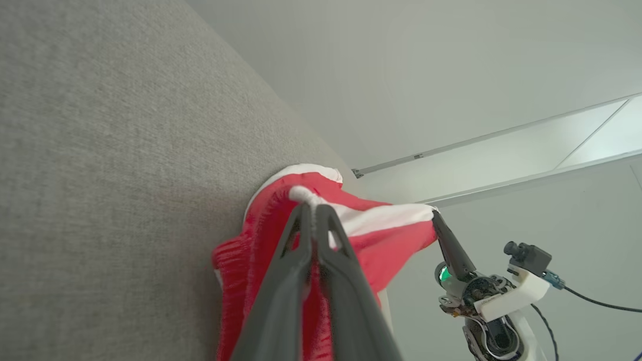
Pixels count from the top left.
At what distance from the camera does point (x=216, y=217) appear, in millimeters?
205 millimeters
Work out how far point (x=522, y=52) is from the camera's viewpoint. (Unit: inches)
31.0 inches
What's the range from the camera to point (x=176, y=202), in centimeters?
17.5 centimeters
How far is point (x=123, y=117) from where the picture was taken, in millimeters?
160 millimeters
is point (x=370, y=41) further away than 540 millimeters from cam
yes
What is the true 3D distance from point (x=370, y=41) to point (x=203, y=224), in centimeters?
63.7 centimeters
